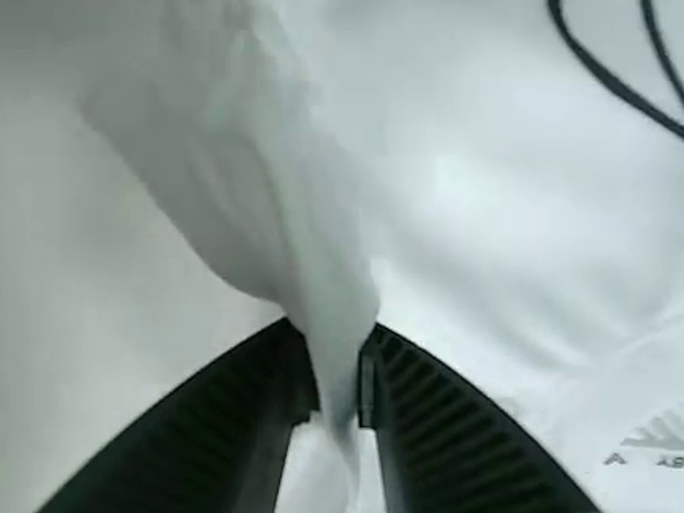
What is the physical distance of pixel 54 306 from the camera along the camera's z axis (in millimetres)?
190

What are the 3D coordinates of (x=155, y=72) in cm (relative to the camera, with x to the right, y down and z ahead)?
(-4.1, -4.0, 15.6)

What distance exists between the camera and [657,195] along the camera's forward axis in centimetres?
16.8

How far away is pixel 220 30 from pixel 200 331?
0.08 meters

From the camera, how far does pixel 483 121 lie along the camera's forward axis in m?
0.16

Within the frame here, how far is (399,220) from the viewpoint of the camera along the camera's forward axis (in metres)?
0.17

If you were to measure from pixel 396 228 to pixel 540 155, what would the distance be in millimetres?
37

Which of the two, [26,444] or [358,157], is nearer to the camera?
[358,157]

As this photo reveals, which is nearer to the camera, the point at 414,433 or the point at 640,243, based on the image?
the point at 414,433

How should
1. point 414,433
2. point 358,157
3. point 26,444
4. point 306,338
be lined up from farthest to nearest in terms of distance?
point 26,444, point 358,157, point 306,338, point 414,433

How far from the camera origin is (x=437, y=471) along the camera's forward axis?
0.311 feet

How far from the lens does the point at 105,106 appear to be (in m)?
0.16

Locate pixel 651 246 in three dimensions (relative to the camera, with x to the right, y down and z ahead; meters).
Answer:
(0.075, -0.003, 0.173)

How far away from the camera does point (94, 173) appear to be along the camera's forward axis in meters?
0.17

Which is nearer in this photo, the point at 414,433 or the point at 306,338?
the point at 414,433

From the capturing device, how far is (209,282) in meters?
0.19

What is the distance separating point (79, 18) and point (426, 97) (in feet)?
0.26

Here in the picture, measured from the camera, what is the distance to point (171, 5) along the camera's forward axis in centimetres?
15.0

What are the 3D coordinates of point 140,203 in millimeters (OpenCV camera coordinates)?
(-50, -13, 178)

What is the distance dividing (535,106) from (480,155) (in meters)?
0.02

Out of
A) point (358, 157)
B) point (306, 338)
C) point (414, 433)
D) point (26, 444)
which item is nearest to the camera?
point (414, 433)

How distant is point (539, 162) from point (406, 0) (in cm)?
4.8
